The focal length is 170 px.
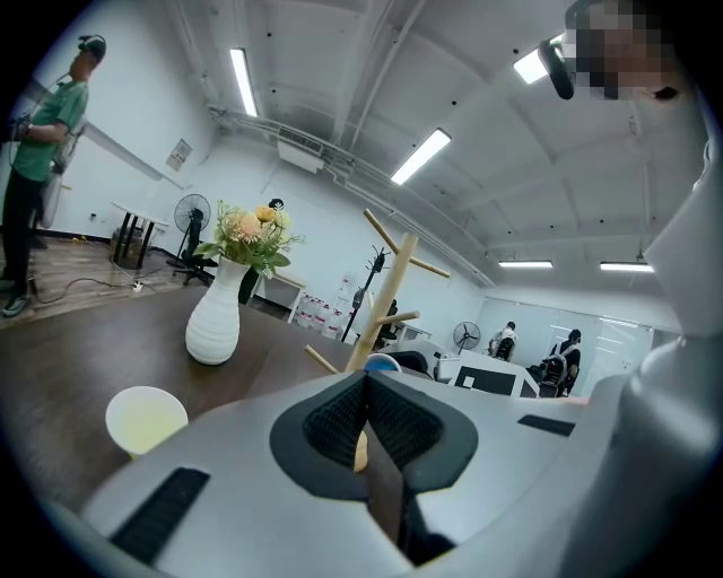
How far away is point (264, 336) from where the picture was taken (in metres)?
0.460

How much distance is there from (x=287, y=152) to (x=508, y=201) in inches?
167.38

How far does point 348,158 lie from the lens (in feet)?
8.740

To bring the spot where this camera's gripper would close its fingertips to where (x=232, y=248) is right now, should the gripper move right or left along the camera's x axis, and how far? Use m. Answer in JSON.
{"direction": "left", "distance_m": 0.221}

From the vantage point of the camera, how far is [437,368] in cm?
15.2

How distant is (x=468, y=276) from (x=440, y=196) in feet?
7.771

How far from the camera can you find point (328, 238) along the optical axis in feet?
10.814

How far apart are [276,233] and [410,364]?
0.961 feet

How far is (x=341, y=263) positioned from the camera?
3.375m

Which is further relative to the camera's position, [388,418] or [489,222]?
[489,222]

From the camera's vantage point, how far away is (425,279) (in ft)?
13.033

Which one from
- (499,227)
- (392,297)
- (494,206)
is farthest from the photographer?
(499,227)

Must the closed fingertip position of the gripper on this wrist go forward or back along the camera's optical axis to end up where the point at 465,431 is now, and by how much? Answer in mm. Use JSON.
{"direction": "back", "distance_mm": 56}

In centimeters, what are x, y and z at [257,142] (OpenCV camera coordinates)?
(-226.1, -308.4, 265.9)

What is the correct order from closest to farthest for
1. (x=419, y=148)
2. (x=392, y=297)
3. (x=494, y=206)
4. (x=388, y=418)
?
(x=388, y=418) → (x=392, y=297) → (x=419, y=148) → (x=494, y=206)

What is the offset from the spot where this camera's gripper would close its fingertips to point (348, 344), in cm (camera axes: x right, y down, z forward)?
(-7.1, 20.8, 62.6)

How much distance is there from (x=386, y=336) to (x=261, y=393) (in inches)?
121.53

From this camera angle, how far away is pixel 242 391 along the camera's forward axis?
230 millimetres

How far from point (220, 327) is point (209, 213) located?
3.637 m

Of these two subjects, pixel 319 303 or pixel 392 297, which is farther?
pixel 319 303

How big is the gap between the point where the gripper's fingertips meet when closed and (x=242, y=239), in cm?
25.8

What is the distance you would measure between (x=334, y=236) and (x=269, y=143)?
2.572 meters

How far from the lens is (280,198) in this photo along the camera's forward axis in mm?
2989

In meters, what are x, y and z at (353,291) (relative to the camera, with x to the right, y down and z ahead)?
(-0.193, 0.110, 3.427)

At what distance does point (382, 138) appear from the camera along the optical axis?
235.3 cm

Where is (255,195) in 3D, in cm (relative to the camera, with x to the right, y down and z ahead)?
(-210.1, -178.8, 281.7)

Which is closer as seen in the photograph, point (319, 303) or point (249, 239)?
point (249, 239)
